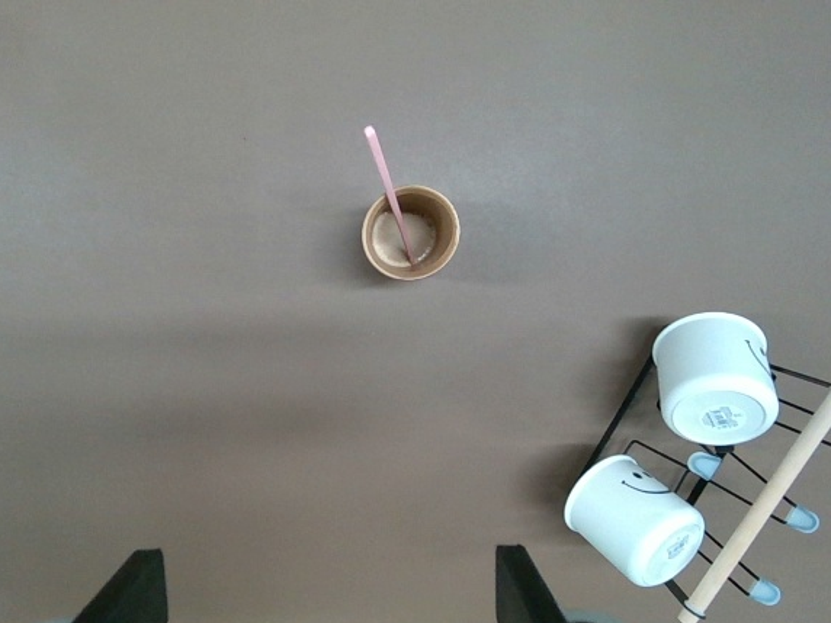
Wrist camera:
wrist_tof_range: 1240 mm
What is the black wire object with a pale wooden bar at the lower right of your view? A mug or cup rack
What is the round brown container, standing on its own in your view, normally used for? Holding drinks
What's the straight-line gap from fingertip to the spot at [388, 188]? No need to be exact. 0.34m
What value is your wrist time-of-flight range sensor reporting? 1240 mm
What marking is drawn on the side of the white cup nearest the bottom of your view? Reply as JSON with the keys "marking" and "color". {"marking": "smiley face", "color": "black"}
